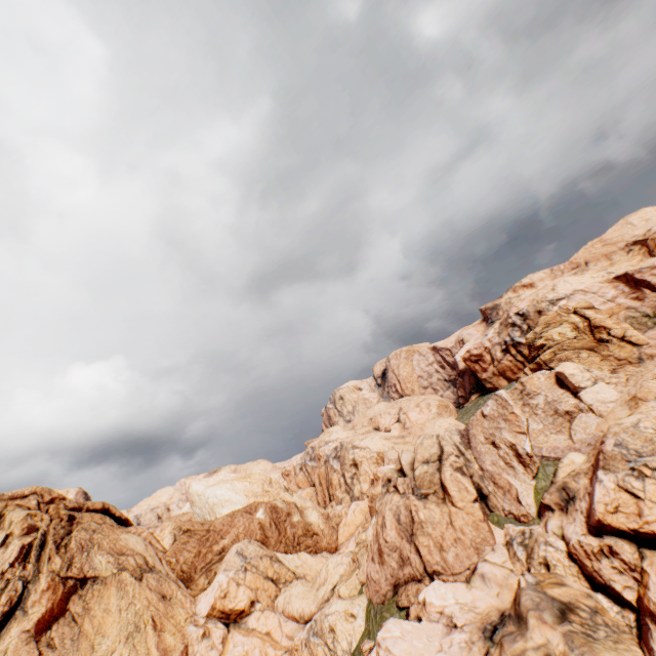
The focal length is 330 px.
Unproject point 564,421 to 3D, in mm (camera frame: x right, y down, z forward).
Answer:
(17175, 6818, 23844)

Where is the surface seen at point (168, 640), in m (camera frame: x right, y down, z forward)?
(-15.10, 29.57, 31.08)

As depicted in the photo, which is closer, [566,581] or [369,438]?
[566,581]

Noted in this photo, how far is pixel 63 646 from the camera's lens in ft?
90.8

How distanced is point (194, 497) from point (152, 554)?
810 inches

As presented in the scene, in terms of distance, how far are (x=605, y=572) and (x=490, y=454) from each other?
32.4ft

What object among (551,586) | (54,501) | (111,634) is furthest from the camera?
(54,501)

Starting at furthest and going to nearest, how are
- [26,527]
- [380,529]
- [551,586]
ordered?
[26,527] → [380,529] → [551,586]

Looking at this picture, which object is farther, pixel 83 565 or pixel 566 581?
pixel 83 565

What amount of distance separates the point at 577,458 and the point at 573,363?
7.80 meters

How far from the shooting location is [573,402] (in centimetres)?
2373

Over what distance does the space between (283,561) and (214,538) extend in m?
9.88

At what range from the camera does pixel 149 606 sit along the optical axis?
106ft

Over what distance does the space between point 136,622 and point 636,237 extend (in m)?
102

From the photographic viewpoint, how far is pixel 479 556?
2178 cm

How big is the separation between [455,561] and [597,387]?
15.5 metres

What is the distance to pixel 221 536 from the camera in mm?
44625

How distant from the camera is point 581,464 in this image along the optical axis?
20812mm

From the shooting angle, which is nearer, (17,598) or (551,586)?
(551,586)

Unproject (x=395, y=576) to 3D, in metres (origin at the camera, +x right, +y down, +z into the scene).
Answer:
(5.07, 18.77, 24.77)

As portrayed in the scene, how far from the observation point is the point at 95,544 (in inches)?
1379

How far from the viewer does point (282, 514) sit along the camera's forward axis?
4978 cm

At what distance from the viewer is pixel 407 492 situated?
27672mm
